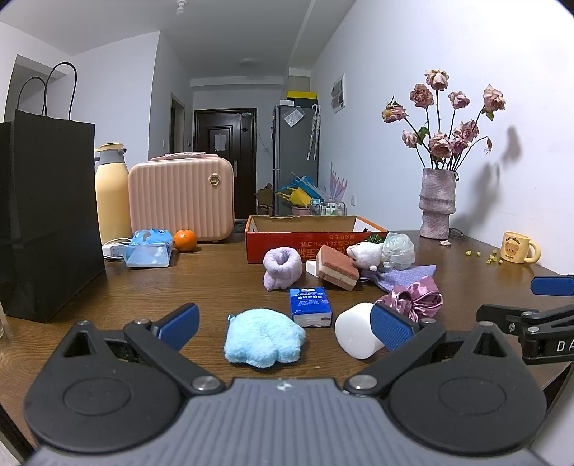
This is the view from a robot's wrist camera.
<question>Please work out how wide the fluffy blue plush is.</question>
<answer>Around 8.2 cm, I'd say.</answer>
<question>What's the distance from my viewpoint to the mug?</question>
<answer>Roughly 55.9 cm from the viewpoint.</answer>
<question>Which is farther away in this picture, the fluffy blue plush or the black paper bag?</question>
<answer>It would be the black paper bag.</answer>
